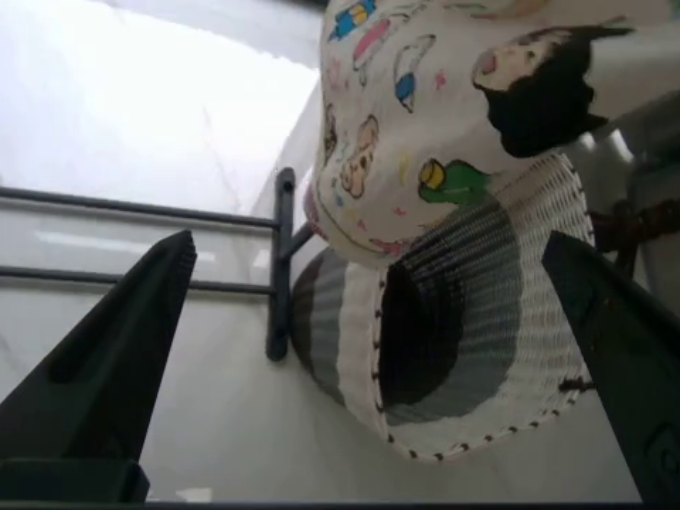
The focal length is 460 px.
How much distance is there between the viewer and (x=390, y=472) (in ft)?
3.166

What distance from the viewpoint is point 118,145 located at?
0.902 metres

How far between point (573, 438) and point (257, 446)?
0.780 m

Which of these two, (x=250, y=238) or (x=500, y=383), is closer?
(x=500, y=383)

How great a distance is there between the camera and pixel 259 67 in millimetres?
1050

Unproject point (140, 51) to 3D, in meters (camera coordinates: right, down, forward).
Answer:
(-0.420, -0.429, 0.957)

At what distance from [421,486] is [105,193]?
88.2cm

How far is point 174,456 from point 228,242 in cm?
41.5

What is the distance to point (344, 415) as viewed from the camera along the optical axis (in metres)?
0.958

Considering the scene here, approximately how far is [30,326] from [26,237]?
0.160 meters

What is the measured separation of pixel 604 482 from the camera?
1123mm

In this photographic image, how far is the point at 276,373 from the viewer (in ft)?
3.050

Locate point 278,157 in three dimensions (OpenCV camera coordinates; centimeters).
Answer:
(-13.6, -21.5, 102.0)

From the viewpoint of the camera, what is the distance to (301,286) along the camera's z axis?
2.931 ft

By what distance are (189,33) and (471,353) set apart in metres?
0.899

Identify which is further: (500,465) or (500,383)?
(500,465)

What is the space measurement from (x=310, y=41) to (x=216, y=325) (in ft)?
2.307

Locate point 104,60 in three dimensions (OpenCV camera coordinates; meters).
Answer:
(-0.482, -0.399, 0.925)

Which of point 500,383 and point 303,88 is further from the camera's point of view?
point 303,88

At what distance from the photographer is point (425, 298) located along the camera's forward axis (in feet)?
3.310

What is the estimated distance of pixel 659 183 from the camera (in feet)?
4.486
